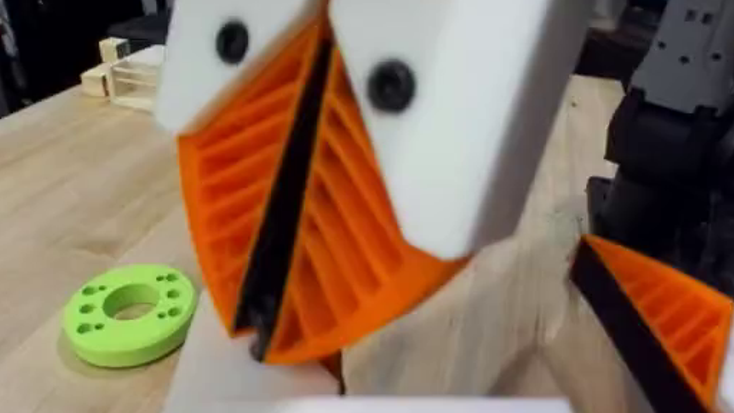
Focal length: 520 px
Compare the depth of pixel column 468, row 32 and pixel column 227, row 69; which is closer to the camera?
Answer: Pixel column 468, row 32.
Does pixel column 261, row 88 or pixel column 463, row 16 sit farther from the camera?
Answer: Pixel column 261, row 88, by depth.
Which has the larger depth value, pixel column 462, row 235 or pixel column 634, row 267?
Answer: The farther one is pixel column 634, row 267.
